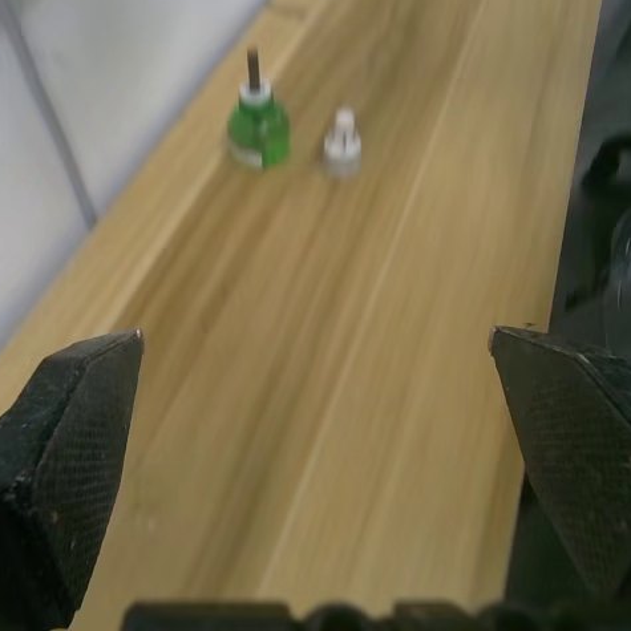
Question: how far apart the small white cap at pixel (343, 145) and the green bottle at pixel (259, 129)
A: 57 mm
B: 39 mm
Answer: A

Question: How wide must the gripper open to fit around the small white cap at pixel (343, 145)?
A: 45 mm
B: 24 mm
Answer: B

Question: How long is the small white cap at pixel (343, 145) in actual size?
A: 99 mm
B: 21 mm
C: 10 mm
D: 46 mm
Answer: D

Question: distance from camera to the small white cap at pixel (343, 145)?
A: 574 mm
B: 351 mm
C: 215 mm
Answer: B

